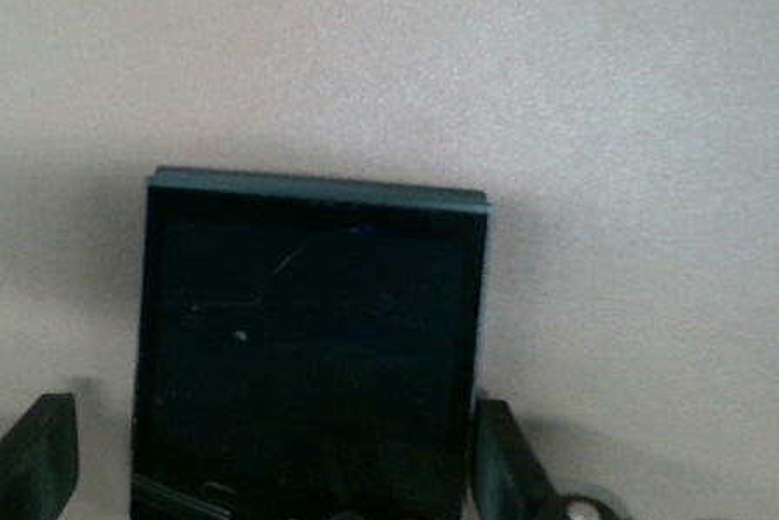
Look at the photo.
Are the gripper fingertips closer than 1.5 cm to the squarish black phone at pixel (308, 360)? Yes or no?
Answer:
no
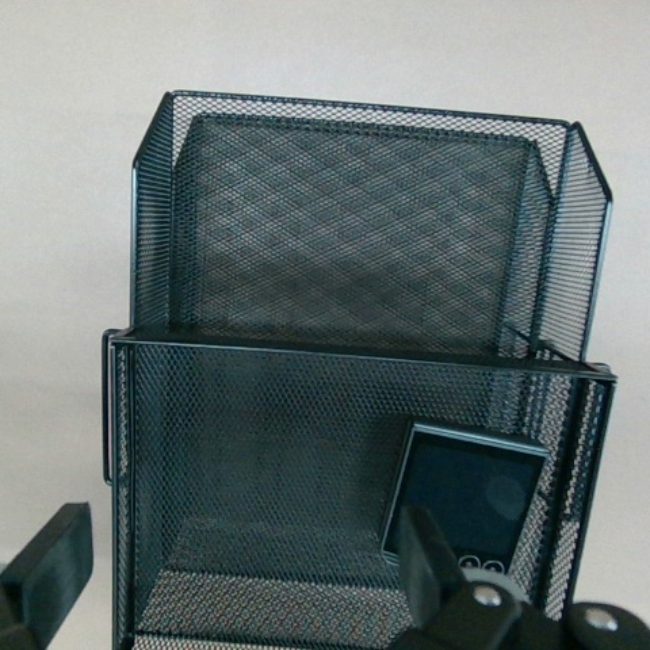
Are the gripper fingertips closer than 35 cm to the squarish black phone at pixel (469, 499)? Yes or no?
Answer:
yes
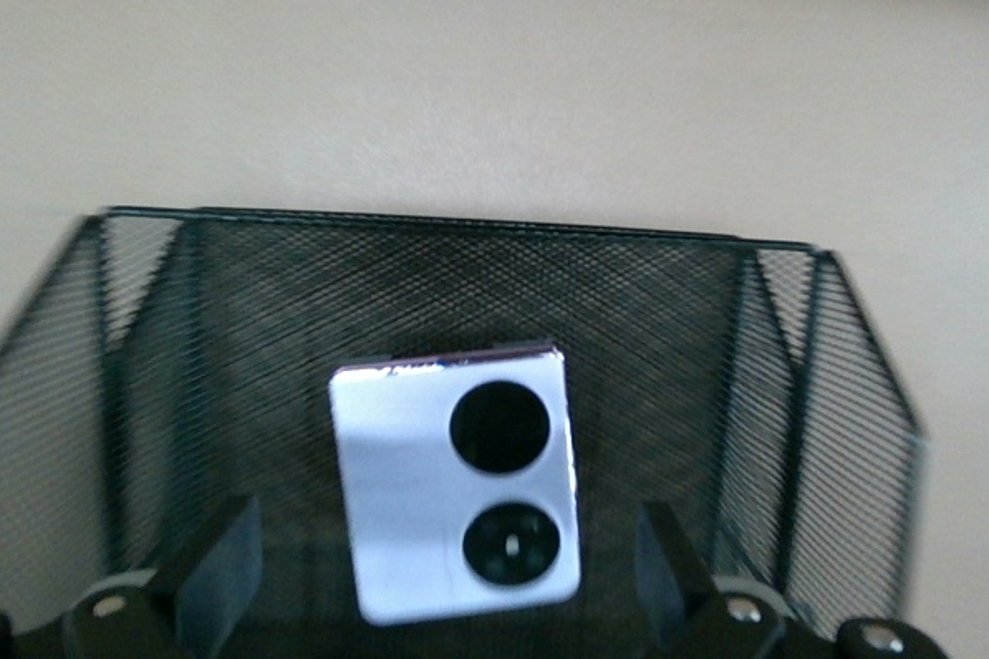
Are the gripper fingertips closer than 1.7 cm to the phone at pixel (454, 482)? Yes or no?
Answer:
no
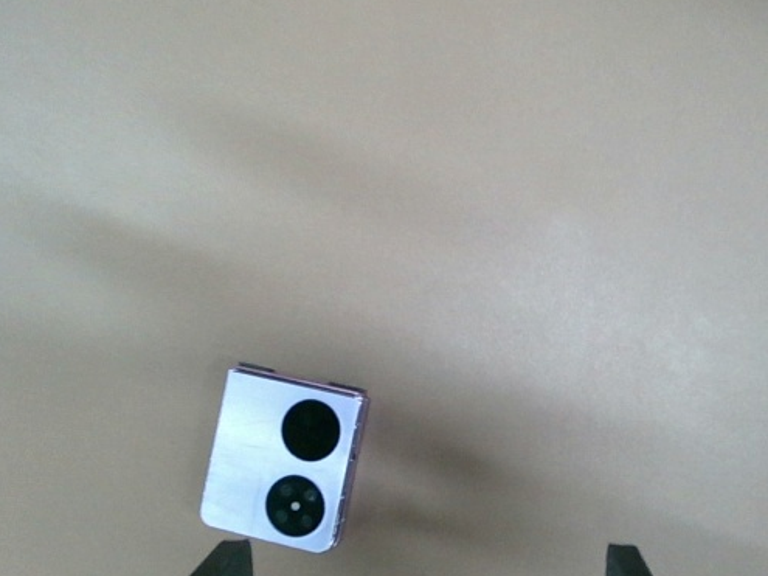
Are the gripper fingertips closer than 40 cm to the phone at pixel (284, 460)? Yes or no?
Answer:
yes
